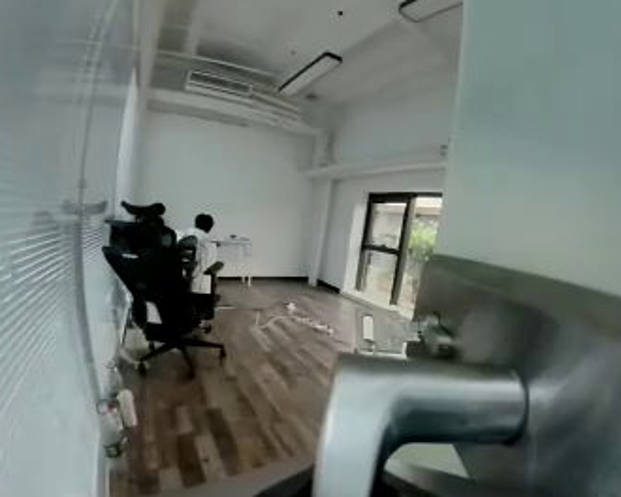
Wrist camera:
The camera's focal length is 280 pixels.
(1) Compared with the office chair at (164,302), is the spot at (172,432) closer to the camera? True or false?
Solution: true
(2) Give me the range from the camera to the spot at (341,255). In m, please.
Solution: 5.166 m from the camera.
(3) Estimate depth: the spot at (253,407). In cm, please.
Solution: The camera is 156.9 cm from the spot at (253,407).
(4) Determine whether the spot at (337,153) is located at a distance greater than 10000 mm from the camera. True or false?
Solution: false
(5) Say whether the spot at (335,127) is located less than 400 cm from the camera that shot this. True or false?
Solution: false
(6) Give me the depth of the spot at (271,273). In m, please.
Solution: It's roughly 5.511 m from the lens.
